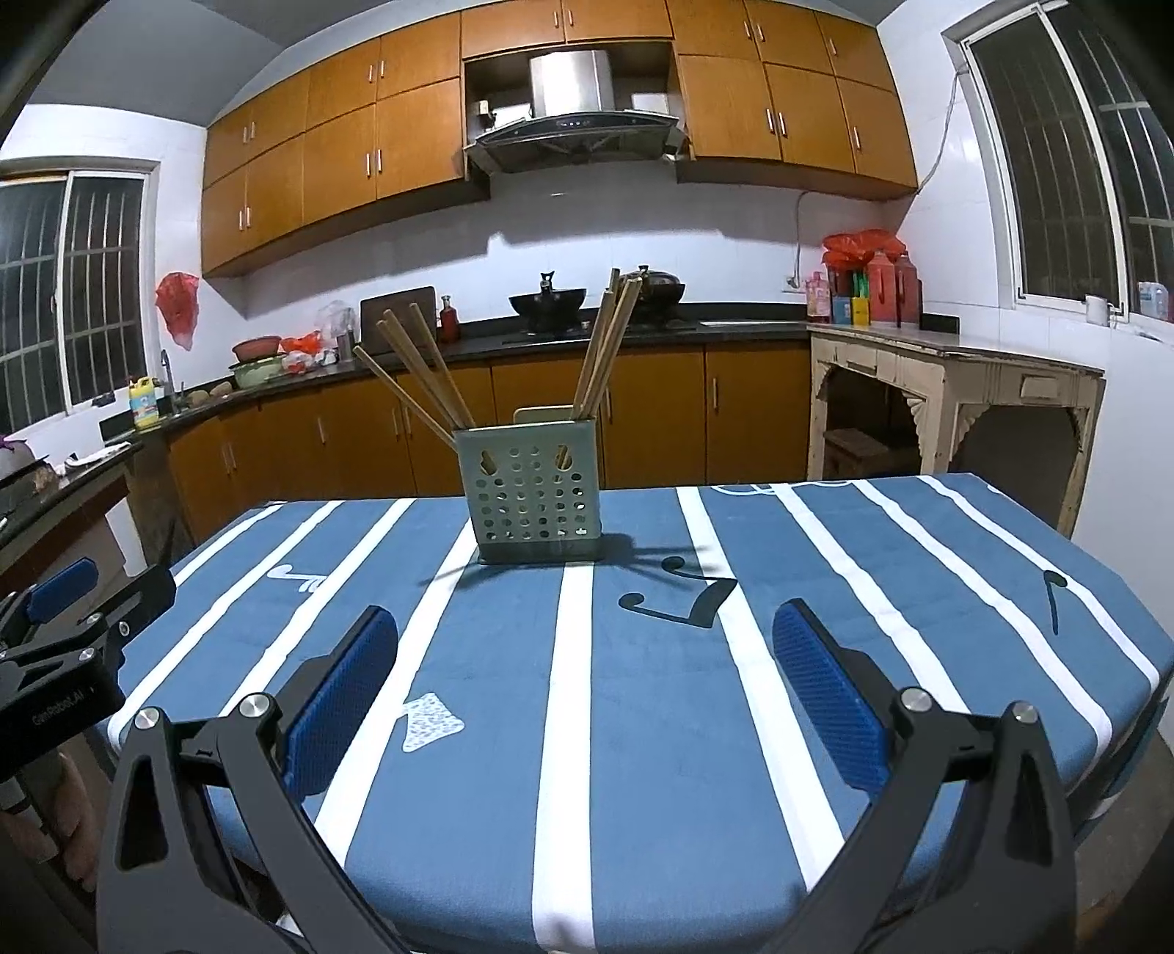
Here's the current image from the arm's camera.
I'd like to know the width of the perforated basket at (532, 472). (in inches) I'd say 5.1in.
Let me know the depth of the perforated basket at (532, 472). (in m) The depth is 0.420m.
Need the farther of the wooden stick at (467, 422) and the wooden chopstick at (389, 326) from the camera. The wooden stick is the farther one.
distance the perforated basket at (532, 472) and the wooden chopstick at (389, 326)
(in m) The distance is about 0.186m.
